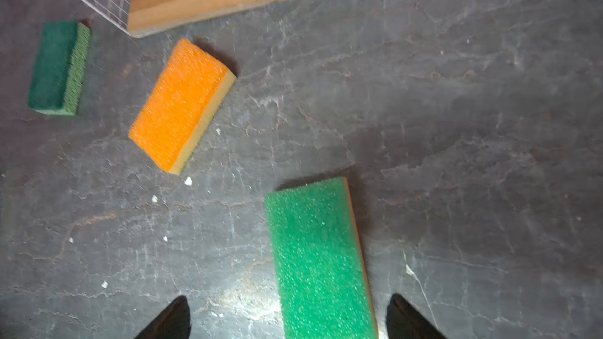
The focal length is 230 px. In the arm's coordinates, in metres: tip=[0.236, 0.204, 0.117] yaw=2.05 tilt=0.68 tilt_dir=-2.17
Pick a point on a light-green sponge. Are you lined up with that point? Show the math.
Light-green sponge: pixel (316, 260)
Going straight down, the gripper lands at: (323, 263)
Gap right in the image ≈ -0.006 m
Gap up in the image ≈ 0.002 m
Image right, in the arm's axes = (cos(yaw), sin(yaw)) = (cos(2.05), sin(2.05)) = (-0.461, 0.887)
Image up, in the arm's axes = (-sin(yaw), cos(yaw)) = (-0.887, -0.461)
Move = gap right * image right + gap up * image up = -0.006 * (-0.461, 0.887) + 0.002 * (-0.887, -0.461) = (0.001, -0.006) m
New position = tip + move = (0.236, 0.204) + (0.001, -0.006) = (0.237, 0.198) m
Distance to move = sqrt(0.001^2 + (-0.006)^2) = 0.006 m
Lined up (within 0.02 m)? 0.006 < 0.02, so yes
